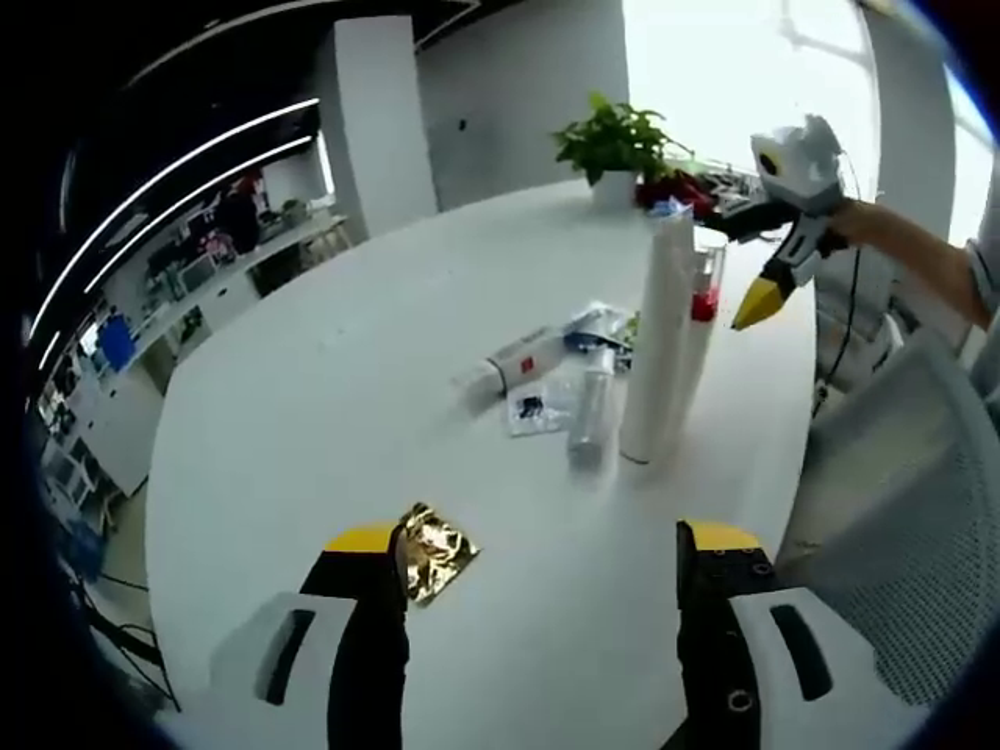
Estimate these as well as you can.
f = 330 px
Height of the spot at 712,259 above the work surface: 153 mm
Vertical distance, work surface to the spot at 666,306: 151 mm
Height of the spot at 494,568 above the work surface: 0 mm
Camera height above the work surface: 218 mm
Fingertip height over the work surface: 98 mm
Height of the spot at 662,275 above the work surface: 165 mm
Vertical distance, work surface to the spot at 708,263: 151 mm
